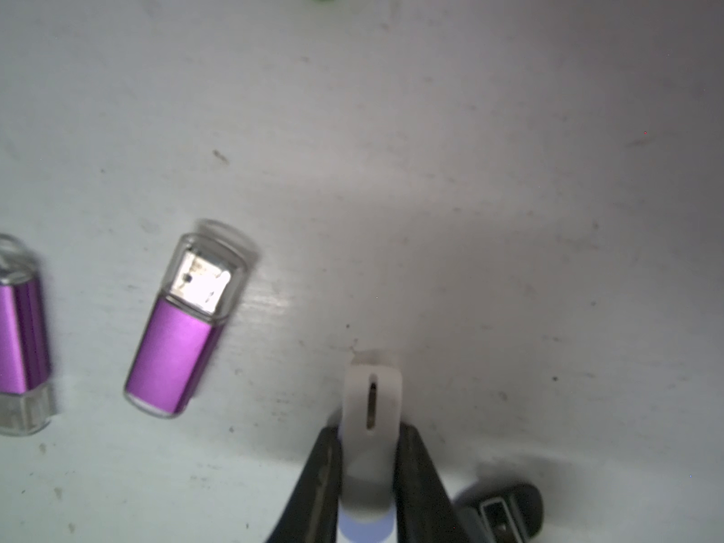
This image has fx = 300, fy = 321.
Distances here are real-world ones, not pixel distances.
Straight-line distance, pixel <272, 81> to pixel <129, 167>: 3.9 cm.
Of the white drive at <373, 386> and pixel <142, 99>, the shallower in depth is pixel <142, 99>.
Along the camera's viewing axis, pixel <415, 358> is 8.8 cm out.
Pixel <129, 167> appears at a camera distance of 7.2 cm.
Pixel <642, 276> is at a depth of 8.0 cm.
As far as I can tell, pixel <448, 39> is 6.4 cm from the camera.
Along the optical axis, pixel <520, 351> is offset behind pixel <272, 81> by 2.0 cm.
The real-world distance between the white drive at <373, 386> and pixel <142, 99> is approximately 8.7 cm.
